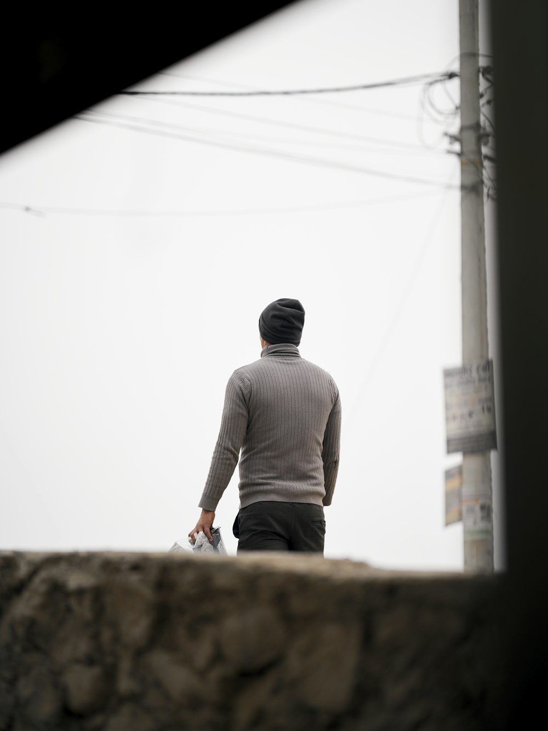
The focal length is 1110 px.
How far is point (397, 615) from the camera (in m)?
2.937
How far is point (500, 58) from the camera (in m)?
2.801
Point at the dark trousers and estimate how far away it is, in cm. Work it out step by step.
Location: (280, 527)
Opposite edges: (232, 526), (324, 527)
Span in the image = sqrt((324 - 232)**2 + (527 - 526)**2) = 92 px
True span ~ 37.3 cm
Distance = focal length * true span / span in the image = 1110 * 37.3 / 92 = 450.0 cm
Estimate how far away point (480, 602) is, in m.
2.908
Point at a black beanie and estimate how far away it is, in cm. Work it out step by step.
Location: (282, 322)
Opposite edges: (263, 339), (301, 304)
Span in the image = sqrt((301 - 263)**2 + (339 - 304)**2) = 52 px
True span ~ 22.3 cm
Distance = focal length * true span / span in the image = 1110 * 22.3 / 52 = 476.0 cm
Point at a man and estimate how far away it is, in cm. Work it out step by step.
Location: (278, 441)
Opposite edges: (269, 548), (287, 300)
Span in the image = sqrt((287 - 269)**2 + (548 - 300)**2) = 249 px
True span ~ 103.4 cm
Distance = focal length * true span / span in the image = 1110 * 103.4 / 249 = 460.9 cm
